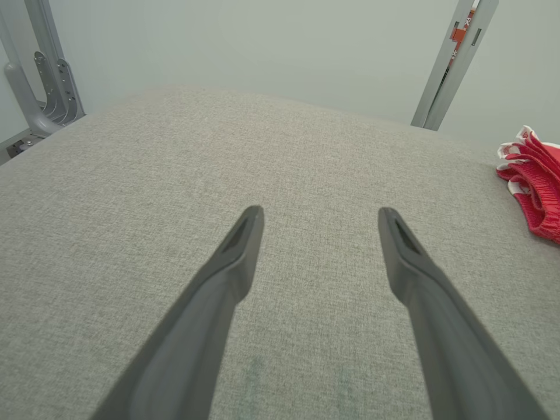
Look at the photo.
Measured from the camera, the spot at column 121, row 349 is 6.5 inches away.
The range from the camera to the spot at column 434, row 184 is 11.1 inches.
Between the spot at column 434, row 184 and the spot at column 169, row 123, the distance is 12.1 inches.
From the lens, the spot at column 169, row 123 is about 13.5 inches away.
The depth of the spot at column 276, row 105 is 16.2 inches.
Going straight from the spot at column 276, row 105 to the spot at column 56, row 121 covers 33.5 inches.
